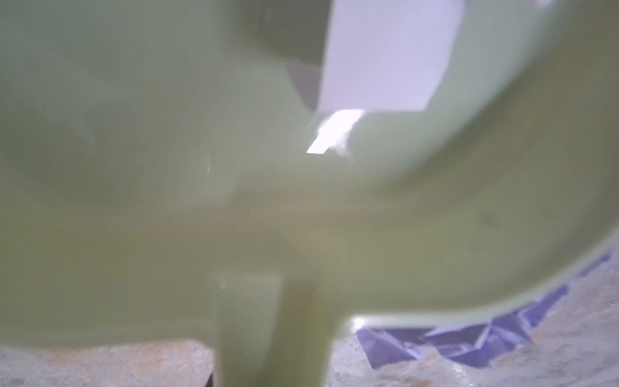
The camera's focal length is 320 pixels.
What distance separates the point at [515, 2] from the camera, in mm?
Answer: 60 millimetres
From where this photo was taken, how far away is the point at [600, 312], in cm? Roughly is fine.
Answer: 15 centimetres
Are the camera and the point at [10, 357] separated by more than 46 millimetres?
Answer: Yes
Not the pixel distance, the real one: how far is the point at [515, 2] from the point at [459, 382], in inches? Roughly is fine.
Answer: 6 inches
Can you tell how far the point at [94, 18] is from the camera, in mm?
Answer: 51 millimetres
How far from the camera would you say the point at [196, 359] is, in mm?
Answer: 112 millimetres
